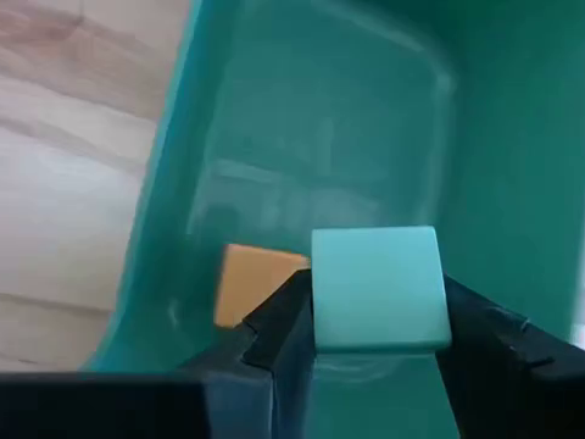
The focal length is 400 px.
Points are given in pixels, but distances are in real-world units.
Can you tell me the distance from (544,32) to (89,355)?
226 millimetres

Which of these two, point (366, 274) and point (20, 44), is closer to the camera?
point (366, 274)

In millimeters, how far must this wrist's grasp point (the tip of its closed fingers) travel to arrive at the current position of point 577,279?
84

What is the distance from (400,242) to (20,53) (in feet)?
0.521

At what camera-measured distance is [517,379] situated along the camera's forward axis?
0.198 ft

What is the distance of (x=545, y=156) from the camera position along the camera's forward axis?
0.150m

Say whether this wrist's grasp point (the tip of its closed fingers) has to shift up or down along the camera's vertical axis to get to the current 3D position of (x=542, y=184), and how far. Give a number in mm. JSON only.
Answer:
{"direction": "up", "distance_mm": 33}

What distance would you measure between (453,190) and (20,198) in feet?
0.612

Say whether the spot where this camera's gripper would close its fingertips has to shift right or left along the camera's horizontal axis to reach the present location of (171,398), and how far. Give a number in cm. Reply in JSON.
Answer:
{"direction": "left", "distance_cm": 3.4}

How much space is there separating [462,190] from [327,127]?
0.074 m

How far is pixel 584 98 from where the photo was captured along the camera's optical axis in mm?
138

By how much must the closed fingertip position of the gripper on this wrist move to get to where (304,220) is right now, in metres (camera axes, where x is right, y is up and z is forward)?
(-0.017, 0.019, 0.074)

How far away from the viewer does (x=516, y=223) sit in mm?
159

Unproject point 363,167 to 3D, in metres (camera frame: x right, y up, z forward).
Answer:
(0.035, 0.025, 0.190)

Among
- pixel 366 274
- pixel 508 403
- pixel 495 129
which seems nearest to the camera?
pixel 508 403

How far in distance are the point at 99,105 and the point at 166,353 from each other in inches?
3.95

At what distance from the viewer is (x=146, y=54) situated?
0.557 feet

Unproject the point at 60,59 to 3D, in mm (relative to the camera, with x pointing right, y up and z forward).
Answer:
(-89, 62, 162)

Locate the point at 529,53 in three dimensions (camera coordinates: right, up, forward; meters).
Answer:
(0.104, 0.073, 0.163)

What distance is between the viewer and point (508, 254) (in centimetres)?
16.0

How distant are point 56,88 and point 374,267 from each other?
0.145 m

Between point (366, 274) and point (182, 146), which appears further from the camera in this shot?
point (182, 146)

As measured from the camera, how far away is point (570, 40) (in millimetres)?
145

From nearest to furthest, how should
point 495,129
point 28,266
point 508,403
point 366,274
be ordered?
1. point 508,403
2. point 366,274
3. point 28,266
4. point 495,129

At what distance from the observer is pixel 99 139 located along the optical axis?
164mm

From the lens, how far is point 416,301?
0.084 m
